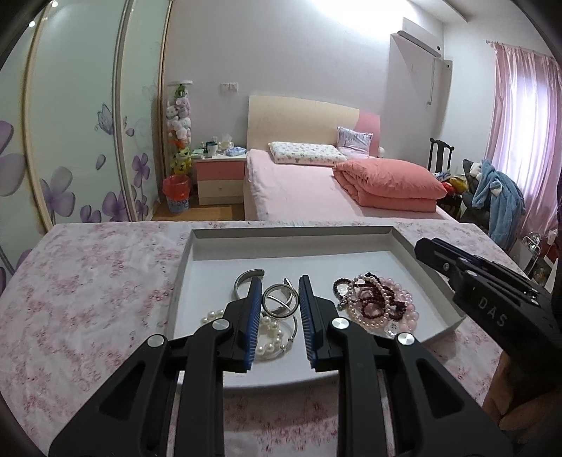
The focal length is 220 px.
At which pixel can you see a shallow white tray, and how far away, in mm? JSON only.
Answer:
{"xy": [281, 242], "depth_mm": 310}

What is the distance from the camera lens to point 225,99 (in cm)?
179.0

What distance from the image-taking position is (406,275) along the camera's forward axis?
0.285m

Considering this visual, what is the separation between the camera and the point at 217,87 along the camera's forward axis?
170.8 centimetres

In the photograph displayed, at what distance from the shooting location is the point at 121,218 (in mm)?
1203

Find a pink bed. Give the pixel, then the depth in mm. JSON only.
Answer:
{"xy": [301, 190], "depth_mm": 1331}

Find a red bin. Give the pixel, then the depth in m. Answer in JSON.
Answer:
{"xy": [176, 193], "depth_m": 1.724}

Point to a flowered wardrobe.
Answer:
(70,140)

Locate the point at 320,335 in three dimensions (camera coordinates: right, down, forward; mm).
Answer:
(15, 39, 71)

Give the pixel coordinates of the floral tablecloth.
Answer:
[87, 291]

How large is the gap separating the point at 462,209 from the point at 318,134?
189.0 centimetres

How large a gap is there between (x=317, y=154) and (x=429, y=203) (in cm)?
101.0

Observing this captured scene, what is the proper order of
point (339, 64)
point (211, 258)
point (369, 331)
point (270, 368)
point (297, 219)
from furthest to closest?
1. point (339, 64)
2. point (297, 219)
3. point (211, 258)
4. point (369, 331)
5. point (270, 368)

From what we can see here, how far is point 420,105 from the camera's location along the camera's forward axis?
209.4 centimetres

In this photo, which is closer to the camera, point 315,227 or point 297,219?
point 315,227

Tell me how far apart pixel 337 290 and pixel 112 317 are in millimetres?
273

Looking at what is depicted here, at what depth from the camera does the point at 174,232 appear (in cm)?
33.0

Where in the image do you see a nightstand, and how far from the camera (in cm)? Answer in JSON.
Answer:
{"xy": [220, 179], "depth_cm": 186.9}

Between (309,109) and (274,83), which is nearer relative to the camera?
(274,83)

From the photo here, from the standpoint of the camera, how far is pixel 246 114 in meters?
1.908

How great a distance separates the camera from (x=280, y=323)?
0.210 metres

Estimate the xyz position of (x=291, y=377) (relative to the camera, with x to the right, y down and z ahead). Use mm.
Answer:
(10, 131, 159)

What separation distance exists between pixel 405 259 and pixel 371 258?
0.061 metres
